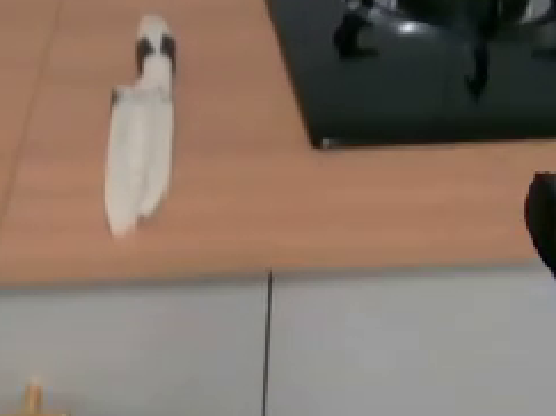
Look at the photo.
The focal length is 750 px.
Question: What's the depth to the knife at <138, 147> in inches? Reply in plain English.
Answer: From the lens, the knife at <138, 147> is about 17.8 inches away.

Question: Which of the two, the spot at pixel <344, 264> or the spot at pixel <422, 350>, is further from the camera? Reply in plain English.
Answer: From the camera's viewpoint, the farther of the spot at pixel <344, 264> and the spot at pixel <422, 350> is the spot at pixel <422, 350>.

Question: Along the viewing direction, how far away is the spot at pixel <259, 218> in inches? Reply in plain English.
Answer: The distance from the camera to the spot at pixel <259, 218> is 16.7 inches.

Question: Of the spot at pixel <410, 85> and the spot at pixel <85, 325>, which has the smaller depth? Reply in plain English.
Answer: Looking at the spot at pixel <410, 85> and the spot at pixel <85, 325>, what sits nearer the lens is the spot at pixel <85, 325>.

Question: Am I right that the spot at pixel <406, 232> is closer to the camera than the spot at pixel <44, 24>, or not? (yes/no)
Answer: yes

